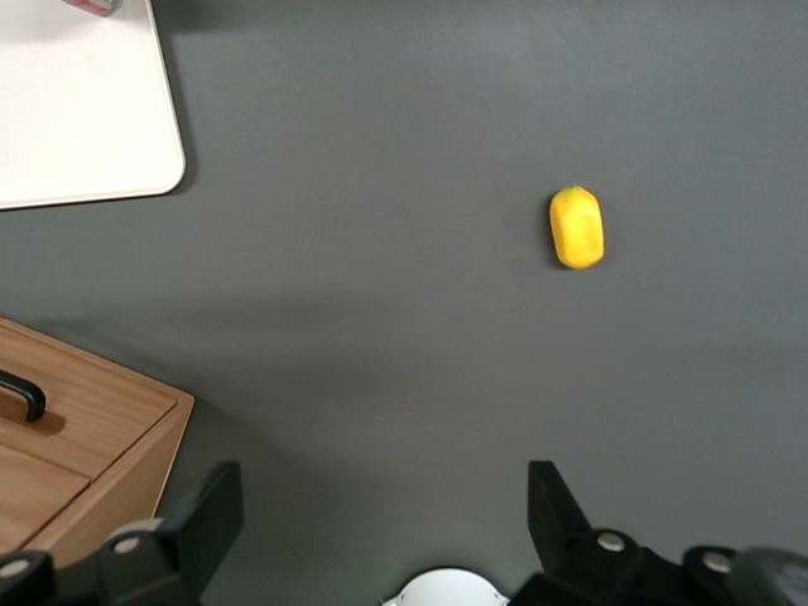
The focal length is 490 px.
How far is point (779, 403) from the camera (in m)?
0.565
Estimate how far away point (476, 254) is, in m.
0.519
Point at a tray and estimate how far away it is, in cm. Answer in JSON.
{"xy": [89, 114], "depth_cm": 48.3}
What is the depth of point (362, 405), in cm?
57.6
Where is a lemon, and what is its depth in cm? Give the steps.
Location: (577, 227)
Endpoints: (570, 186), (582, 268)
Size in the image = √((582 - 570)² + (268 - 186)²) = 83 px
True size ≈ 8.2 cm
Depth = focal length × true size / size in the image = 490 × 8.2 / 83 = 48.4 cm
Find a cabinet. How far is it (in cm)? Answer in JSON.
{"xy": [89, 456], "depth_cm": 43.2}
